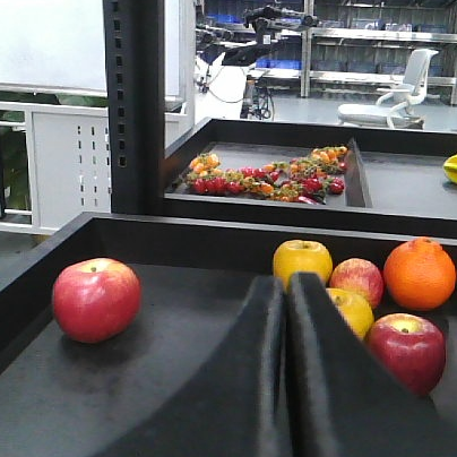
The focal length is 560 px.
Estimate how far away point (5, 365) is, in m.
0.57
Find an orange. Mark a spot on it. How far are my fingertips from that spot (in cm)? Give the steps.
Where the fingertips would meet: at (284, 312), depth: about 12.0 cm
Orange: at (420, 274), depth: about 71.6 cm
Ahead = object depth - fingertip depth = 71.6 - 12.0 = 59.6 cm
Right of the fingertips: about 17.4 cm
Down from the fingertips: about 10.0 cm
Straight-line distance = sqrt(ahead^2 + right^2 + down^2) = sqrt(59.6^2 + 17.4^2 + 10.0^2) = 62.9 cm
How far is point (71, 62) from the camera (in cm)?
171.2
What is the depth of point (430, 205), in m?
1.17
